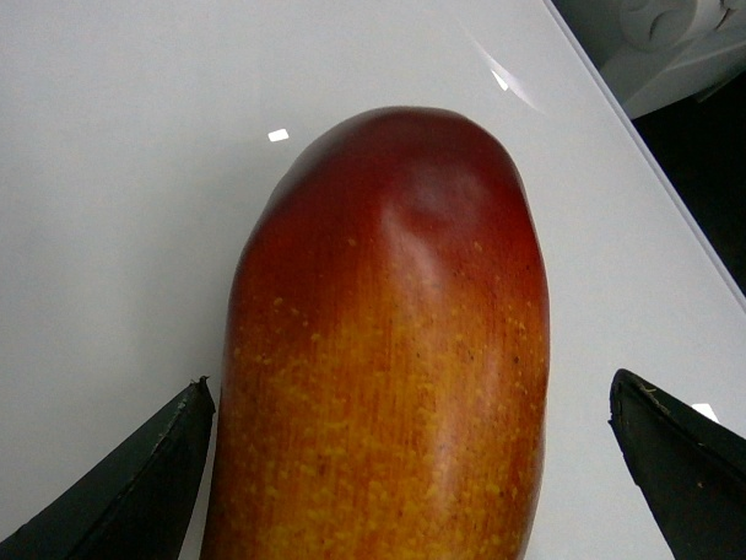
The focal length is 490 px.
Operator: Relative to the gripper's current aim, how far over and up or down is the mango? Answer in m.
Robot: 0.005 to the left and 0.026 up
